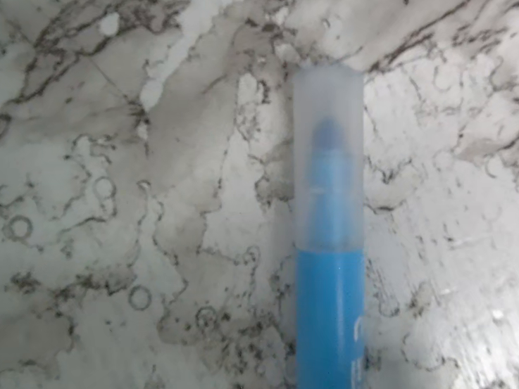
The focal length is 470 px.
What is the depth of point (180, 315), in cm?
10.9
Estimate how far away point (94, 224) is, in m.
0.108
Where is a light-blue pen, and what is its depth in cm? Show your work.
Pixel: (314, 229)
Edges: (297, 336), (361, 335)
Span in the image = sqrt((361 - 297)**2 + (336 - 335)**2) = 64 px
Actual span ~ 1.4 cm
Distance = focal length * actual span / span in the image = 470 * 1.4 / 64 = 10.3 cm
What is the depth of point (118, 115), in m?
0.107
